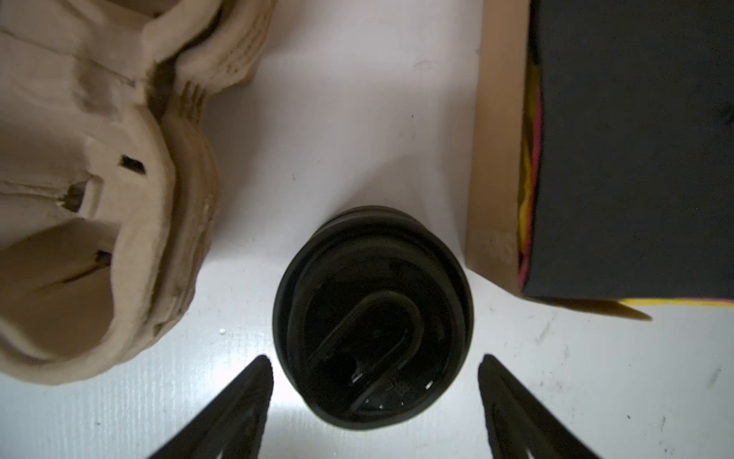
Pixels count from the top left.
Operator: Is the black lid at (345, 278) within a radius of 2 cm around the gripper fingertips?
Robot: No.
